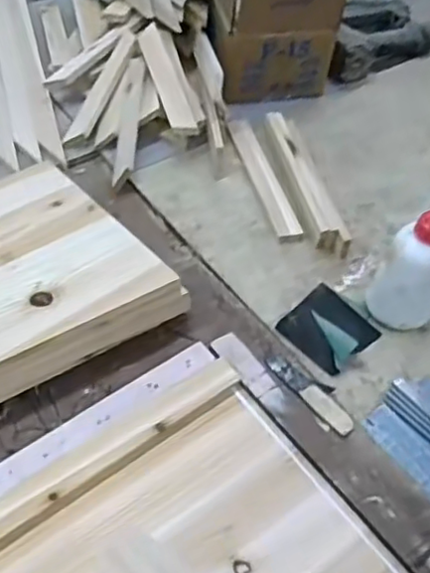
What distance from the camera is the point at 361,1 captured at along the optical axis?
0.981 metres

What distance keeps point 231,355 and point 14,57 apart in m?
0.542

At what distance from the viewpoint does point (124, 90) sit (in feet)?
2.510

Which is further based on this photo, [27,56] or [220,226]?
[27,56]

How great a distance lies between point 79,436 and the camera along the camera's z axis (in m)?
0.470

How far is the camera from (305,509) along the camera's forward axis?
1.494ft

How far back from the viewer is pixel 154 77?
770mm

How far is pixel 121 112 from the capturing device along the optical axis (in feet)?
2.450

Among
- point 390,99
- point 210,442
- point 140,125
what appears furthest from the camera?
point 390,99

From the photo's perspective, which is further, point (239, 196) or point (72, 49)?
point (72, 49)

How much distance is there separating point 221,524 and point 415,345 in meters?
0.264

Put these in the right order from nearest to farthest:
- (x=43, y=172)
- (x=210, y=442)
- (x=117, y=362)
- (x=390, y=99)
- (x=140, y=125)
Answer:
1. (x=210, y=442)
2. (x=117, y=362)
3. (x=43, y=172)
4. (x=140, y=125)
5. (x=390, y=99)

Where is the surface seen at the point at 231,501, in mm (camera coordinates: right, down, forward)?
(13, 162, 453)

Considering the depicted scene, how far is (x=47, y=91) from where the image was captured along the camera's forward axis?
0.792 metres

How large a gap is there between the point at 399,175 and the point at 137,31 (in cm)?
37.5

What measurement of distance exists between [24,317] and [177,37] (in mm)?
512

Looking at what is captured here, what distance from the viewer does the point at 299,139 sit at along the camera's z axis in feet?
2.394

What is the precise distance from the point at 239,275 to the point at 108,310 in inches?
6.30

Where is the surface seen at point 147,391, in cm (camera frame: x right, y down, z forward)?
(-5.6, 8.8, 50.7)

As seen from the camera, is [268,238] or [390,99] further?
[390,99]

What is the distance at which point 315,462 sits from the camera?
47.6 cm

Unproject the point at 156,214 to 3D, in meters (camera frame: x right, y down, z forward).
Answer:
(-0.065, -0.078, 0.692)

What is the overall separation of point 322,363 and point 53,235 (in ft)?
0.909
